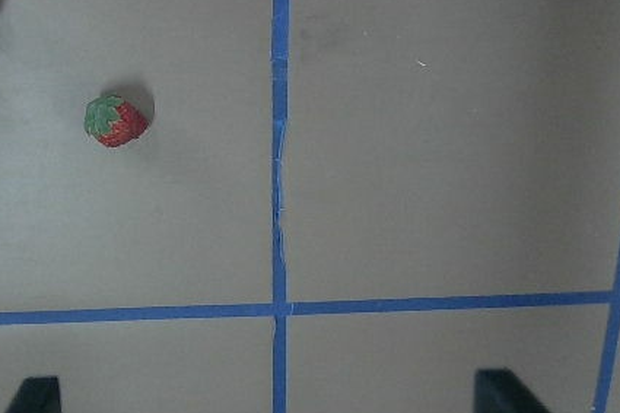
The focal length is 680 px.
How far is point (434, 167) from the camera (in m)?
0.438
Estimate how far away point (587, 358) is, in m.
0.481
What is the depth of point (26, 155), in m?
0.435
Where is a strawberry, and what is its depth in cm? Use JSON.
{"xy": [114, 121], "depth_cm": 39.7}
